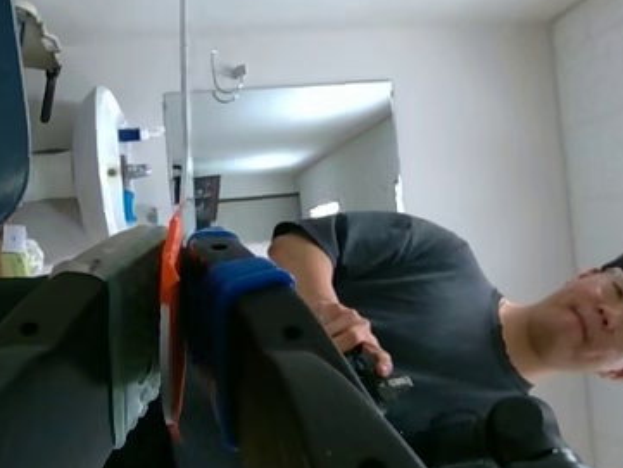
Question: How far away does the surface at [618, 320] sit from the point where this was shot, in m? Answer in a sentence.
Answer: The depth of the surface at [618, 320] is 1.058 metres.

Question: Tell me by how much the surface at [18, 170] is farther from the camera than the surface at [216, 308]. Answer in m. Answer in a sentence.
Answer: Taking the surface at [216, 308] as the reference, the surface at [18, 170] is farther away by 0.485 metres.

Question: distance from camera to the surface at [573, 190], in m? Answer in a sentence.
Answer: From the viewpoint of this photo, the surface at [573, 190] is 2.749 metres away.

Question: Please report the distance between the lens and the surface at [299, 265]. Answer in m. Answer in a sentence.
Answer: From the viewpoint of this photo, the surface at [299, 265] is 1.041 metres away.

Question: I need to know if the surface at [434, 240] is closer than 0.91 metres to the camera.
Answer: No.

